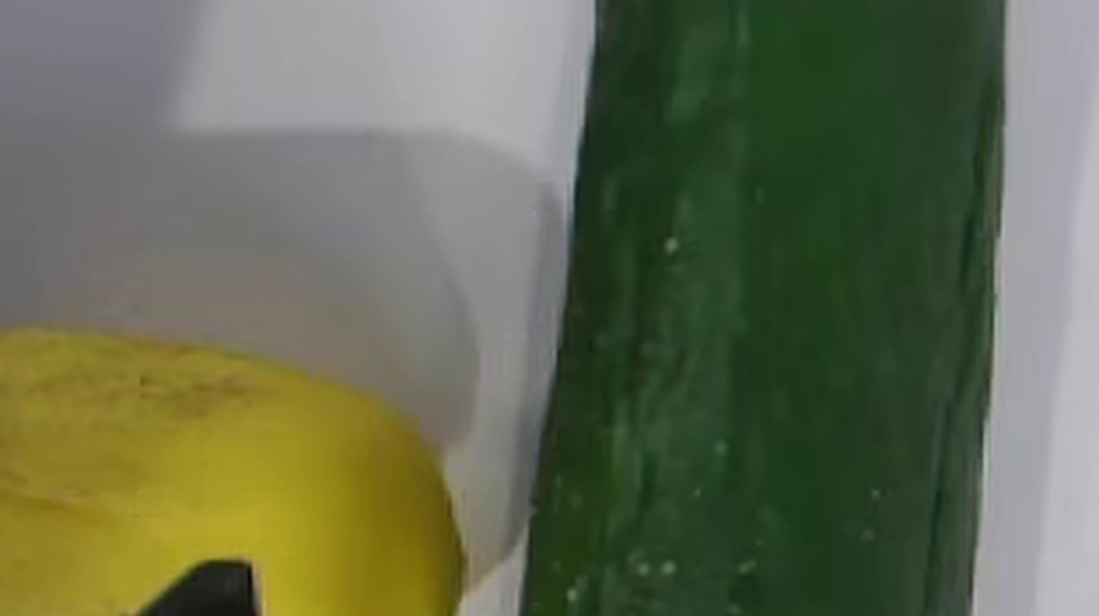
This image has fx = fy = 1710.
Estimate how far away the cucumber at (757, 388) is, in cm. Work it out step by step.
Physical size ~ 4.1 cm
Opposite edges: (556, 364), (987, 417)
Size in the image = sqrt((987 - 556)**2 + (417 - 364)**2) = 434 px
Distance from the camera = focal length * physical size / size in the image = 1710 * 4.1 / 434 = 16.2 cm
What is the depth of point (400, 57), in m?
0.187
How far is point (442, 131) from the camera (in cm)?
18.7
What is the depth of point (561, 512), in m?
0.154
